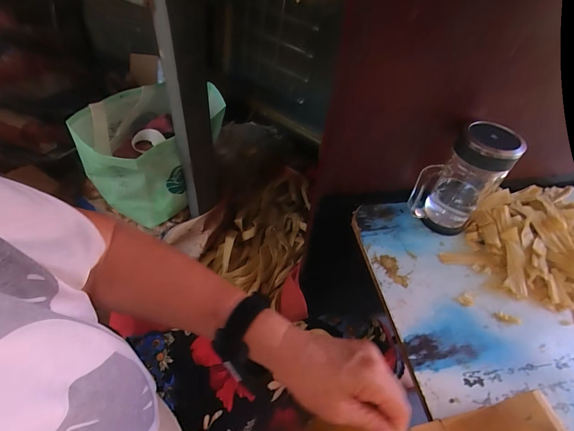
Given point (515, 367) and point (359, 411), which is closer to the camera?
point (359, 411)

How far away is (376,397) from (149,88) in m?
0.668

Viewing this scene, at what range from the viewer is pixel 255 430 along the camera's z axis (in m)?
0.406

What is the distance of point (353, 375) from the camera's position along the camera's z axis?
0.862 ft

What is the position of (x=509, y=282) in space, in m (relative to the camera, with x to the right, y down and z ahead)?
(0.304, 0.092, 0.432)

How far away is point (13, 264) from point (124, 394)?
121mm

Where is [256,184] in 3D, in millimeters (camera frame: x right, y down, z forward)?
(-92, -92, 948)

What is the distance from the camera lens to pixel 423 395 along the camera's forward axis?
34.5cm

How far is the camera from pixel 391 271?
0.448 metres

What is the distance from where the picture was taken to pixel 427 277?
447 mm

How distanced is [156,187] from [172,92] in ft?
0.707

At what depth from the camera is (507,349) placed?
1.270 ft

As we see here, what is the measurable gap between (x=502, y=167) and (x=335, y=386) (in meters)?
0.339

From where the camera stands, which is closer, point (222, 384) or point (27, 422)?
point (27, 422)

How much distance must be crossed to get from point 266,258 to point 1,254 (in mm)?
621

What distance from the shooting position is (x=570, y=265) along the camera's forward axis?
0.444 meters

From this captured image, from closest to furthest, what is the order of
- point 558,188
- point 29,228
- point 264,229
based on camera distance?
1. point 29,228
2. point 558,188
3. point 264,229

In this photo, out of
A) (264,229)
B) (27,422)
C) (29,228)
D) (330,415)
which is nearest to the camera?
(27,422)

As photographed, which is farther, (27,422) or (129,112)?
(129,112)

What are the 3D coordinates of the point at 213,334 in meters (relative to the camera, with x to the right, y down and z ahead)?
(-0.069, 0.112, 0.299)

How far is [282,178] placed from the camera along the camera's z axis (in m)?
0.928

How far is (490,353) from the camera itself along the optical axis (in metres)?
0.382

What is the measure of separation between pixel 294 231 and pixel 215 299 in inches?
22.60
